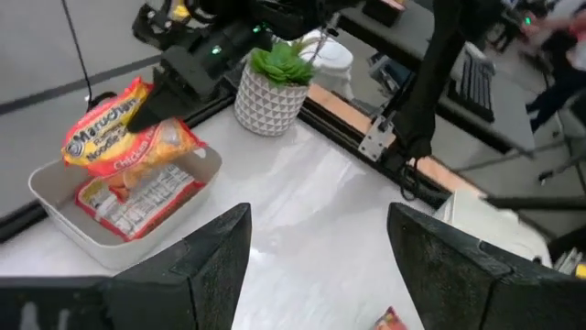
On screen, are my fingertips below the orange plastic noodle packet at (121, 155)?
yes
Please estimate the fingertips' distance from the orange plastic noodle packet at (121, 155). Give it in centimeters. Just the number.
29.9
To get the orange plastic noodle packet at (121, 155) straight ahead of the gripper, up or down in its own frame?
down
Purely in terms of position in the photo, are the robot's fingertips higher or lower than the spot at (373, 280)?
higher
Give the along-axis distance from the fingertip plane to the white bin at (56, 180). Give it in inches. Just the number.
9.1
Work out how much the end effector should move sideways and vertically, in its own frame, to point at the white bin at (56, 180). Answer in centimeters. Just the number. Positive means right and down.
[-30.1, 8.0]
